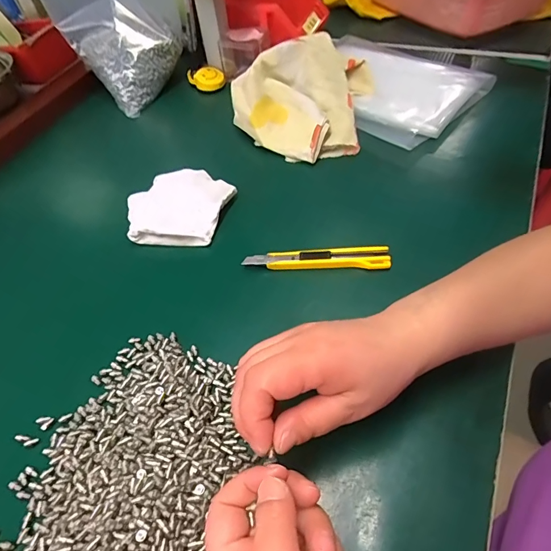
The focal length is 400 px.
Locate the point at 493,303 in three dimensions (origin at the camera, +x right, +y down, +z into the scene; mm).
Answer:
(148, 21, 269)

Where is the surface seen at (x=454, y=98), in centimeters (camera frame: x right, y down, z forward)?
(22.3, -21.4, 51.6)

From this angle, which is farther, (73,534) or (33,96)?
(33,96)

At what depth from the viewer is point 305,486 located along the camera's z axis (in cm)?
20.7

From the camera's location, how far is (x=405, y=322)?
0.259 metres

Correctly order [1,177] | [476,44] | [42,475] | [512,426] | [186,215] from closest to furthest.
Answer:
[42,475] < [186,215] < [512,426] < [1,177] < [476,44]

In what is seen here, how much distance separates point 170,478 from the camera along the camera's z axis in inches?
10.13

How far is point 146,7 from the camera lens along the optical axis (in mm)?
581

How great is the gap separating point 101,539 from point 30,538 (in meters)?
0.054

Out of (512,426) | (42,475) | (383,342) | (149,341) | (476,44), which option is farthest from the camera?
(476,44)

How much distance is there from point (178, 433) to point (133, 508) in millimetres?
52

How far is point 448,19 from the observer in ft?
2.143

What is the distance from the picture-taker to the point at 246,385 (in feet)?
0.708

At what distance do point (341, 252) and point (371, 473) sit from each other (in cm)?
19.7

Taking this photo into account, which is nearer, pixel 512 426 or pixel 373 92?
pixel 512 426

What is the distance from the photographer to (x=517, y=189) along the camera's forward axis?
1.387 ft

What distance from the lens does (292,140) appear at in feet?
1.632

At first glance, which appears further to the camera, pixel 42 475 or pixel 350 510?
pixel 42 475

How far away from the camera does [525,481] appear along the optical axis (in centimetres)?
26.4

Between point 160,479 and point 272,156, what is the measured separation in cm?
38.1

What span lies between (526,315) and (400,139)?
284 mm

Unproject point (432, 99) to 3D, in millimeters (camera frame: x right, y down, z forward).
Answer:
(194, -211, 512)

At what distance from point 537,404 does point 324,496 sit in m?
0.371
